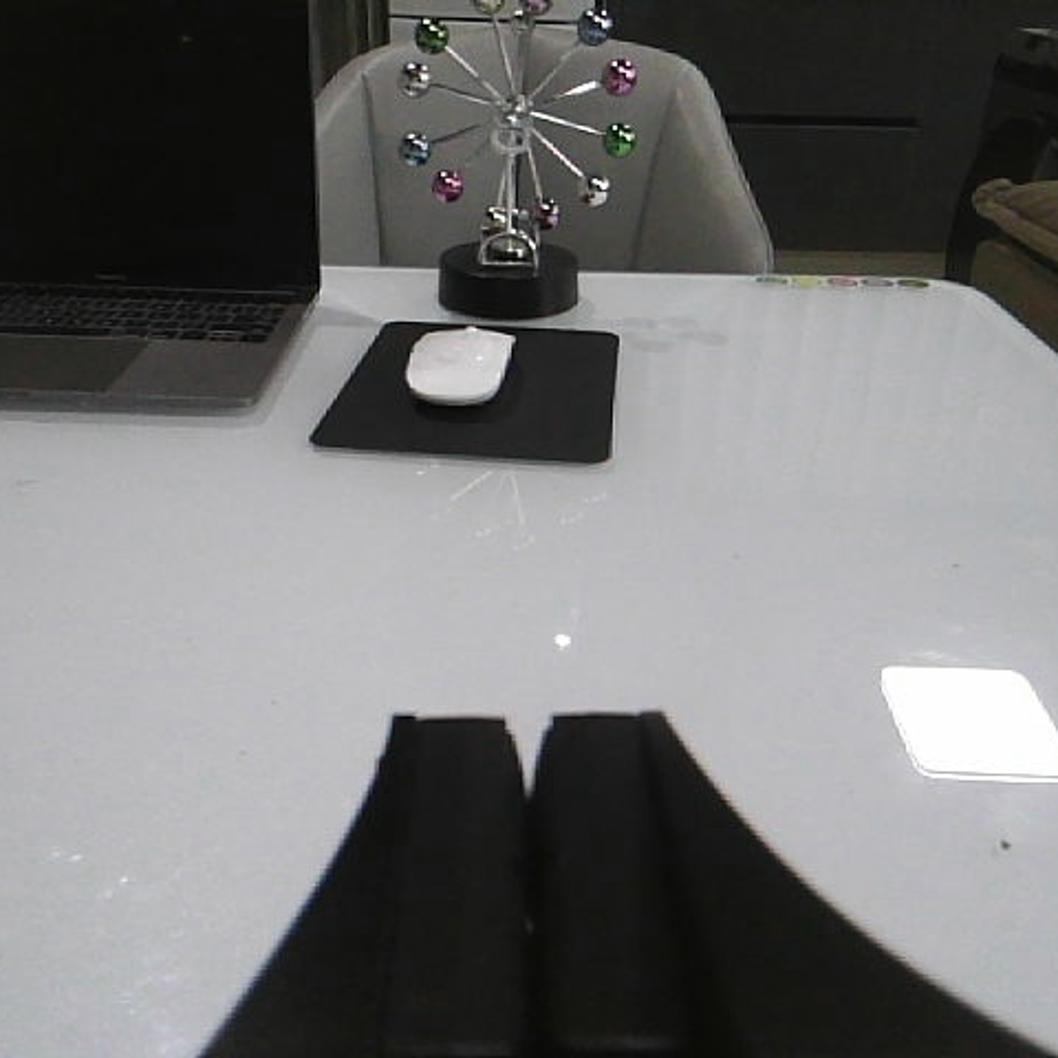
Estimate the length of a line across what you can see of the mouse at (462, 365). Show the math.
True span: about 5.8 cm
Edges: (406, 365), (505, 365)
Apparent span = 505 - 406 = 99 px
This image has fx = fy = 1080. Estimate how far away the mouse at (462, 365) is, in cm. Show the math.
Depth = focal length * true span / apparent span = 1080 * 5.8 / 99 = 63.3 cm
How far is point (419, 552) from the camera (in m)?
0.492
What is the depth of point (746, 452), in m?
0.593
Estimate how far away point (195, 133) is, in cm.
77.0
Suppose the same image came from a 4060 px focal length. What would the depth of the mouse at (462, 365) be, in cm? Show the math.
Depth = focal length * true span / apparent span = 4060 * 5.8 / 99 = 237.9 cm
